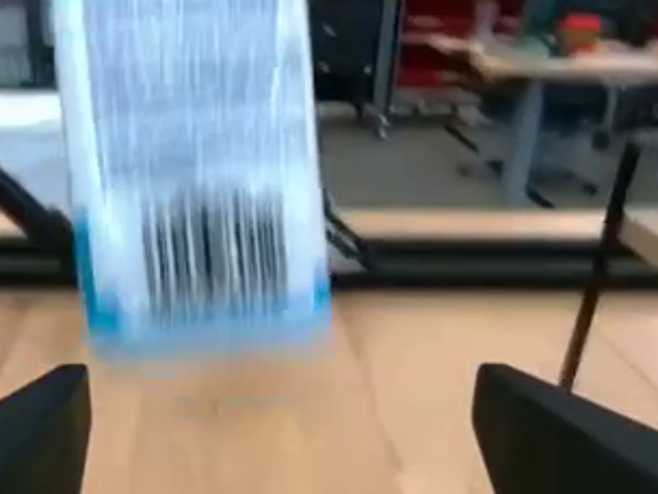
Give me the depth of point column 598, row 161. Measure in m. Return JSON.
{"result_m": 3.723}
camera to point column 18, row 193 distance pls
Measure in m. Return JSON.
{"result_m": 0.497}
How far away does point column 520, row 102 sit from the point where this was shot in m? Return JSON.
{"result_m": 2.652}
Where along the depth axis is point column 611, row 365, counting from the camera in m? Return JSON.
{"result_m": 0.499}
